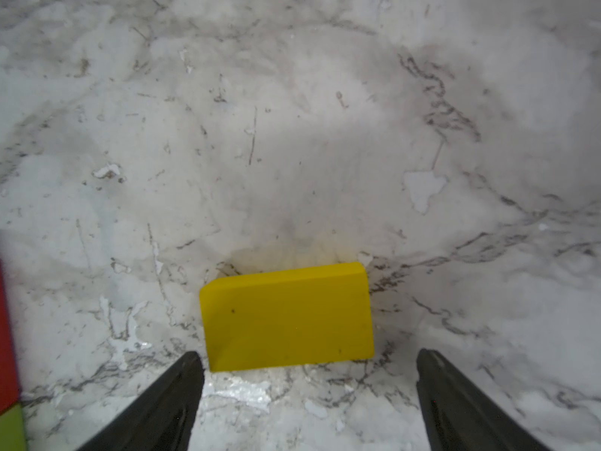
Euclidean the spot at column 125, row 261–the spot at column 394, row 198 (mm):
113
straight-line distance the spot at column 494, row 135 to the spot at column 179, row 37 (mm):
127
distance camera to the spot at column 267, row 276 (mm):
97
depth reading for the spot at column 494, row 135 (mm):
95
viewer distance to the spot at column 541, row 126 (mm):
94
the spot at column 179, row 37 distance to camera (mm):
99
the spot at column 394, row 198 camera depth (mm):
99
